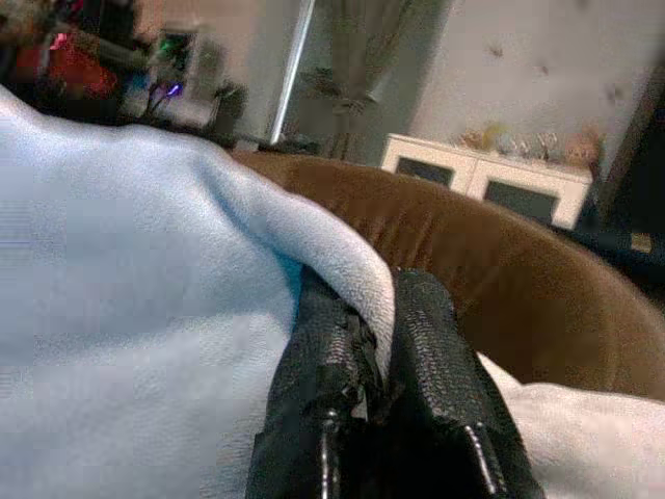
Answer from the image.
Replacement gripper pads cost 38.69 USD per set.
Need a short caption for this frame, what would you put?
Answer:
A black gripper pinches a fold of pale blue cloth in front of a rounded brown piece of furniture.
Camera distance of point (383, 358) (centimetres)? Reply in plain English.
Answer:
Around 7cm.
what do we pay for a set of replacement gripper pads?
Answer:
A set of replacement gripper pads costs 38.69 USD.
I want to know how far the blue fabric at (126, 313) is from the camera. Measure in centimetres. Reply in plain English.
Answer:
Roughly 9cm from the viewpoint.
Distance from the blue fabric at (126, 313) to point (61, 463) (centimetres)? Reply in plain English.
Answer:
About 3cm.
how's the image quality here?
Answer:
It's soft and grainy, with the background noticeably blurry.
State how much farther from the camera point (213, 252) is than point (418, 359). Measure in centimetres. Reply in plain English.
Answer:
Something like 3cm.
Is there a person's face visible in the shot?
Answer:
No, there's no face visible in the shot.
